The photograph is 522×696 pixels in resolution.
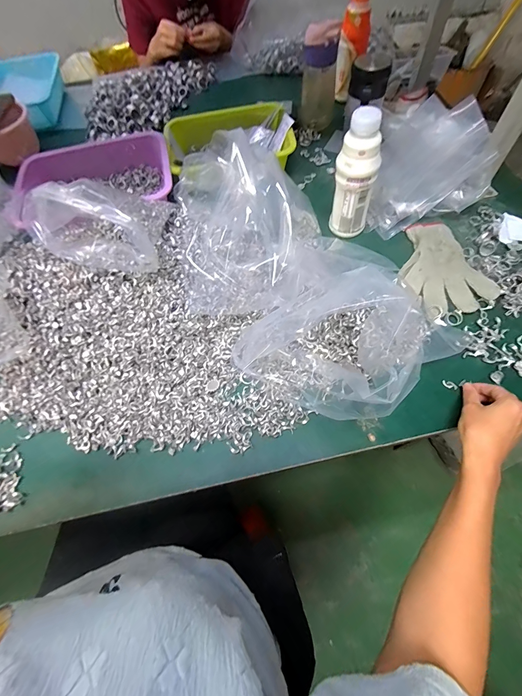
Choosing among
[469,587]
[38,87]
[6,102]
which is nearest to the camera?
[469,587]

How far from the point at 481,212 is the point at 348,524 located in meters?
0.926

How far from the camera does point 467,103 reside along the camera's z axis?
48.0 centimetres

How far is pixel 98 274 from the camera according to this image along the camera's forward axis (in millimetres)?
483

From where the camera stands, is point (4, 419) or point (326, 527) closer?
point (4, 419)

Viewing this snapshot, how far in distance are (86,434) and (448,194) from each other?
0.699m

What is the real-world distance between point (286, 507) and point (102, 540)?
63.2 cm

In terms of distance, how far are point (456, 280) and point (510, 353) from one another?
0.460 ft

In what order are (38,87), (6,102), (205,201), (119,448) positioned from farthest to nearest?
(38,87) > (6,102) > (205,201) > (119,448)

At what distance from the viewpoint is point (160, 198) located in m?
0.555

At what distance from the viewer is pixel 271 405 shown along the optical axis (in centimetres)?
43.1

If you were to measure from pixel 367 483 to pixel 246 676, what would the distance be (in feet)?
3.097

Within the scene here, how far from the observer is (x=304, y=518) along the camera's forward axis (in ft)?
3.247

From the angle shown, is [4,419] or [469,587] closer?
[469,587]

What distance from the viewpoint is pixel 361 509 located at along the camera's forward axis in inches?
38.96

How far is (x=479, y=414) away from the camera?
35.3 cm

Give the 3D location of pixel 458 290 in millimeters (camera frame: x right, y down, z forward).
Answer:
(319, -93, 495)

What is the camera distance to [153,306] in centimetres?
46.8

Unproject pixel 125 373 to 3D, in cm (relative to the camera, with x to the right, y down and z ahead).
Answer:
(-20.0, 3.8, 45.1)

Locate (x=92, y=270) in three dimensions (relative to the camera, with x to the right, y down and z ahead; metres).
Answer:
(-0.264, -0.121, 0.480)

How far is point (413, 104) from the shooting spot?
638 mm

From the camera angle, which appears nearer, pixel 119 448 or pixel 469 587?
pixel 469 587

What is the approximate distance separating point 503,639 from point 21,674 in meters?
1.292
